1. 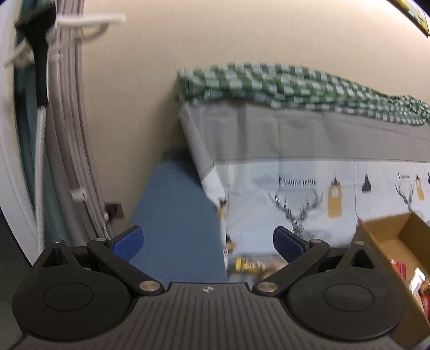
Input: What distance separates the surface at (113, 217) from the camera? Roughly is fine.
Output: 83 centimeters
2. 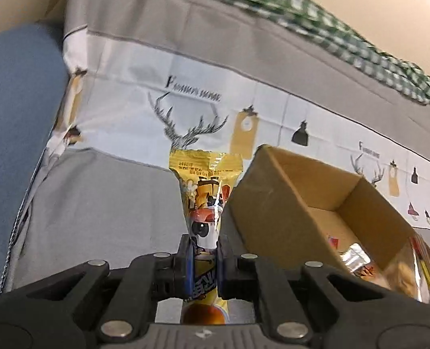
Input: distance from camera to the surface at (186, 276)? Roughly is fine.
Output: 10 centimeters
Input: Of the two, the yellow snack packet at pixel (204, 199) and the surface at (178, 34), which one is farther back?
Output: the surface at (178, 34)
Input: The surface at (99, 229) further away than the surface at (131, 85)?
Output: no
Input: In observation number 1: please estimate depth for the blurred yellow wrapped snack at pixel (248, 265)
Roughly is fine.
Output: 42 centimeters
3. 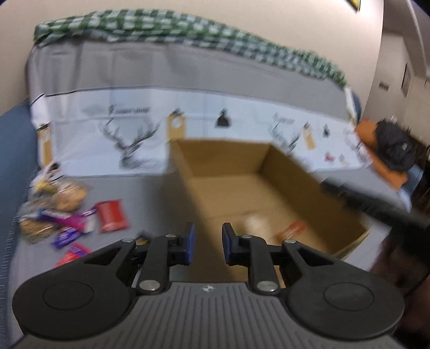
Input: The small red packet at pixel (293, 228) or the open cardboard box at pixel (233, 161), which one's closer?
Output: the small red packet
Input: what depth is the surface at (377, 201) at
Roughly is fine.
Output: 24 centimeters
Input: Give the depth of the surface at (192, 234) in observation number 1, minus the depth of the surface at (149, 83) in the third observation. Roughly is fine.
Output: -20 centimeters
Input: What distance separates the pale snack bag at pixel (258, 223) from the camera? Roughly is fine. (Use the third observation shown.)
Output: 36 centimeters
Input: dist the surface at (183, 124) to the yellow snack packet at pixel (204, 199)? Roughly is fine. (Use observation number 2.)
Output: 55 centimeters
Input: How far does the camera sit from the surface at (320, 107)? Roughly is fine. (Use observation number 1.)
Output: 55 centimeters
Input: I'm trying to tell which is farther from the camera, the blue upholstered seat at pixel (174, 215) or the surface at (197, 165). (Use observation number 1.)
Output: the surface at (197, 165)
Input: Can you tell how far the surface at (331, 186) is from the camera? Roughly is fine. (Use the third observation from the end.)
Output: 58 centimeters
